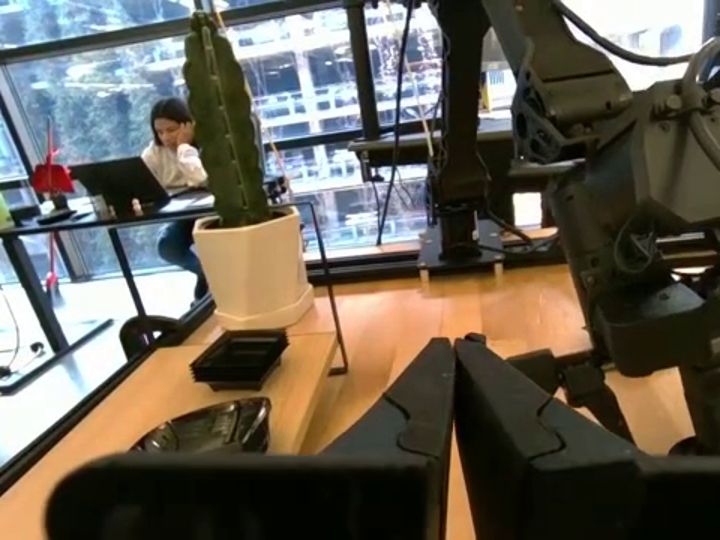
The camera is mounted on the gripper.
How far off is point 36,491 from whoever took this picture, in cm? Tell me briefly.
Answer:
It's 36.5 centimetres away.
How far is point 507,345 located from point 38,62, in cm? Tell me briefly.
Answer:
Estimated: 401.7 centimetres.
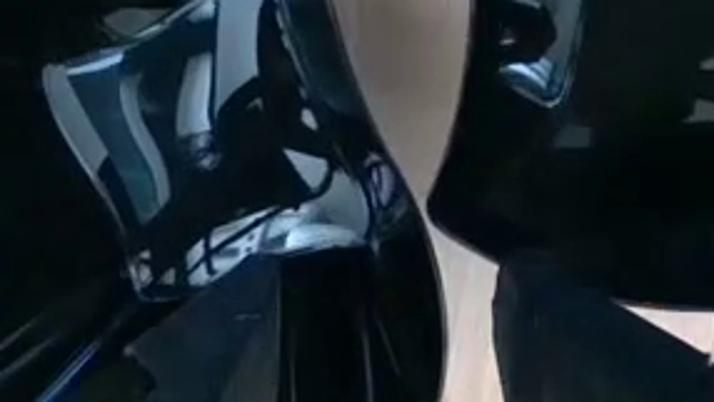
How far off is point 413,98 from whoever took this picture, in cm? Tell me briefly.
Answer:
It's 15.3 centimetres away.
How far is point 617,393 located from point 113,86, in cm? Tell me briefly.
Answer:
Estimated: 8.7 centimetres.
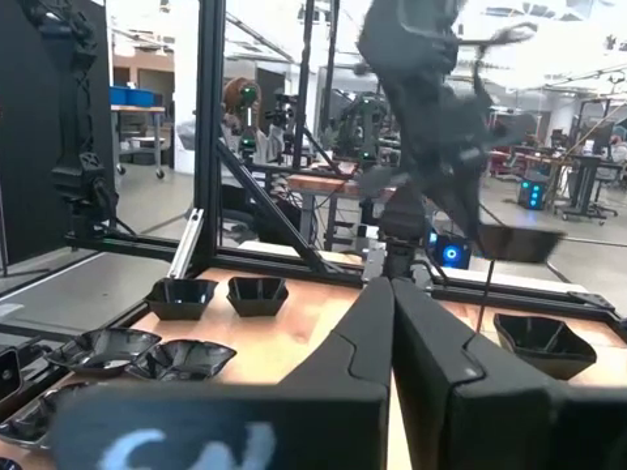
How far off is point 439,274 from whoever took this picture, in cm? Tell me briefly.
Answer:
It's 74.1 centimetres away.
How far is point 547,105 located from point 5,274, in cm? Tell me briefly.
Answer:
Estimated: 439.2 centimetres.
